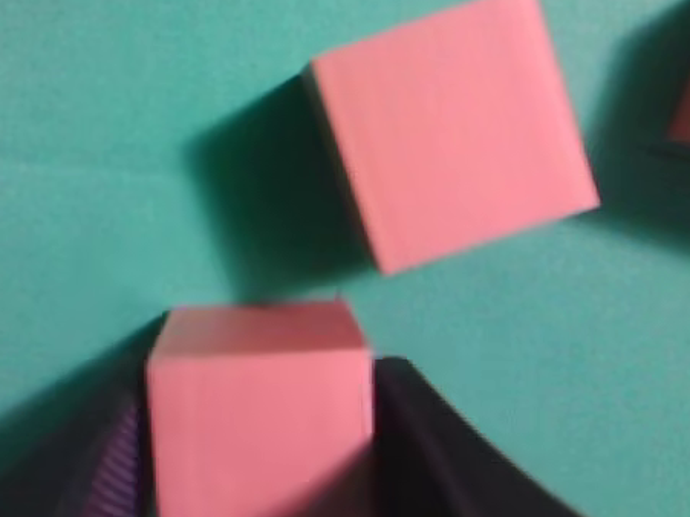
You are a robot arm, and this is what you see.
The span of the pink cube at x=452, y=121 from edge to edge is 3.0 centimeters.
